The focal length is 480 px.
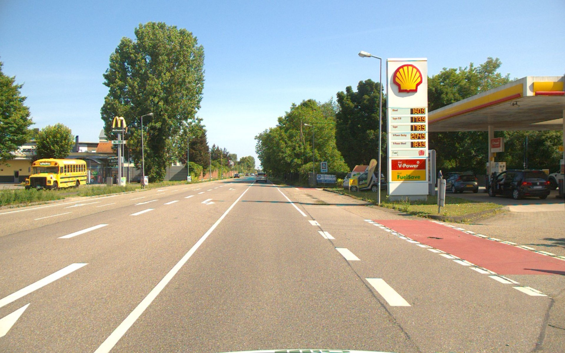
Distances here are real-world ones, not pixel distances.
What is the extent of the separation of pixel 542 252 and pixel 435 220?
6571 mm

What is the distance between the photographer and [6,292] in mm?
5967

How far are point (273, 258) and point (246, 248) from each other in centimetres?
130

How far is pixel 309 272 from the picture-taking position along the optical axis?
24.0 feet

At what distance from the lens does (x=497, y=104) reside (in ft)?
81.4

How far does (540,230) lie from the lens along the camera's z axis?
45.6ft

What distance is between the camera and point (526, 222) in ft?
54.3

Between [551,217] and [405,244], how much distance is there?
10.2 meters

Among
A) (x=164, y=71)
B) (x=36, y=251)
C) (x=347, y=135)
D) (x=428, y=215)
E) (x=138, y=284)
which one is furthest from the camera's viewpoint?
(x=164, y=71)

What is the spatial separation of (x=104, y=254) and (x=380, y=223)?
28.9ft

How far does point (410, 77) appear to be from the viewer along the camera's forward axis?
78.9ft

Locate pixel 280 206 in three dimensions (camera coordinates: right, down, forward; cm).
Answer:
(-29, 144, 2143)

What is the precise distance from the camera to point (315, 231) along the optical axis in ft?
40.8

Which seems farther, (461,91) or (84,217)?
(461,91)

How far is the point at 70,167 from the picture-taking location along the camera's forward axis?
44.0 m

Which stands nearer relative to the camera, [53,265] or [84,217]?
[53,265]

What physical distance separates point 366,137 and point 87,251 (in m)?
45.5

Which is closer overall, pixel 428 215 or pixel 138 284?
pixel 138 284

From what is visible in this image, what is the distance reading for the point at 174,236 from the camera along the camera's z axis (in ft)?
36.8

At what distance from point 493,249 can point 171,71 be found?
248ft

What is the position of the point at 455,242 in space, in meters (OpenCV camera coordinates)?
(3.92, 1.53, 11.04)

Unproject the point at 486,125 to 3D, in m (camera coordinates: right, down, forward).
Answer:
(15.51, -3.56, 36.98)

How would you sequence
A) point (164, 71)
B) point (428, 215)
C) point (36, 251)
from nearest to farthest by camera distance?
point (36, 251) < point (428, 215) < point (164, 71)
